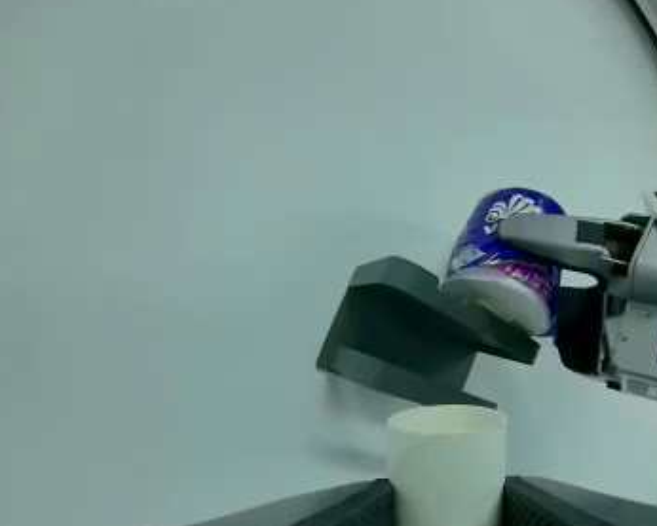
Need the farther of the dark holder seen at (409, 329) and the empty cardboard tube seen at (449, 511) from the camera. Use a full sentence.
Checking the dark holder seen at (409, 329) against the empty cardboard tube seen at (449, 511), the farther from the camera turns out to be the dark holder.

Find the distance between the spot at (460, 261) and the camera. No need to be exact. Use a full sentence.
The spot at (460, 261) lies at roughly 199 millimetres from the camera.

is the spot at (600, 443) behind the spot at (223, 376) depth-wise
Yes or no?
yes

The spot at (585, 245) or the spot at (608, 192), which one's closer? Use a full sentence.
Between the spot at (608, 192) and the spot at (585, 245), the one more in the foreground is the spot at (585, 245).

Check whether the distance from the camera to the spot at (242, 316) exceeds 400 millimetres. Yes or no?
no

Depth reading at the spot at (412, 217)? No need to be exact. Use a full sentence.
The range from the camera to the spot at (412, 217) is 286 millimetres.

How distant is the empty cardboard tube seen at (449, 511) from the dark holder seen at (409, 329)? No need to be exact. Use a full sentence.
A straight line from the dark holder seen at (409, 329) to the empty cardboard tube seen at (449, 511) would be 215 millimetres long.

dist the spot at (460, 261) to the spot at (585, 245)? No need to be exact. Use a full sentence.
A straight line from the spot at (460, 261) to the spot at (585, 245) would be 90 millimetres long.

